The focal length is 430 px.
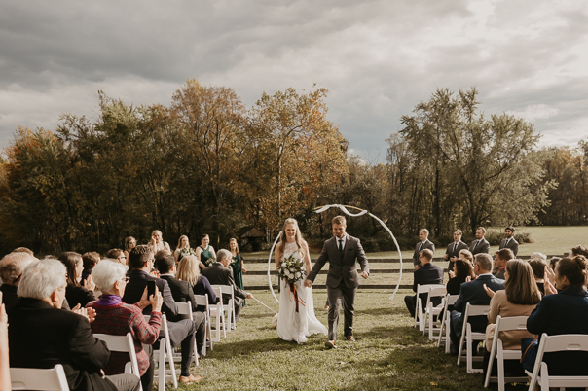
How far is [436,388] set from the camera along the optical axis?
17.7ft

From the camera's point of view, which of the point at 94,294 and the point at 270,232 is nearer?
the point at 94,294

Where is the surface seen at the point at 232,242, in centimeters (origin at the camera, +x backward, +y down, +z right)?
(-1169, 126, -163)

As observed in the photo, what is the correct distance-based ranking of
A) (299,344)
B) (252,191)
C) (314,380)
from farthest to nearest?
(252,191), (299,344), (314,380)

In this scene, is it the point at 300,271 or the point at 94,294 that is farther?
the point at 300,271

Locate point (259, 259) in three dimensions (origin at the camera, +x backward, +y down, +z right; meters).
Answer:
(-29.52, 4.31, -2.30)

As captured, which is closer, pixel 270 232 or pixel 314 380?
pixel 314 380

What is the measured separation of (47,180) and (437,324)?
123 ft

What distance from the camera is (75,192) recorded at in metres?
38.6

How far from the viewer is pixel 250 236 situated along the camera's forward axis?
125ft

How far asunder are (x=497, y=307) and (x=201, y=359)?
15.4 feet

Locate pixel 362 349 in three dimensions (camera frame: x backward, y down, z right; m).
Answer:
(-7.37, 2.65, 1.18)

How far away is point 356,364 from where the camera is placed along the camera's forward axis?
655cm

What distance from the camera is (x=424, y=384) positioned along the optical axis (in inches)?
219

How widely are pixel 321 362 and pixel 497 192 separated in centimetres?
3398

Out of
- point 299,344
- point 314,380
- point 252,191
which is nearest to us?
point 314,380

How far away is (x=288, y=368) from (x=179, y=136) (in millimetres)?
33501

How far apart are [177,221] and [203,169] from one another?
17.3ft

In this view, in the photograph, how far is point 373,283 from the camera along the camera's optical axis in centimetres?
1824

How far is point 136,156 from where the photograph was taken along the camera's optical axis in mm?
37819

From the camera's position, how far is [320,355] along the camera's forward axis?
7119 millimetres

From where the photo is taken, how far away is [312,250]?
129ft

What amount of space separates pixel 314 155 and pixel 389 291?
19.6 m
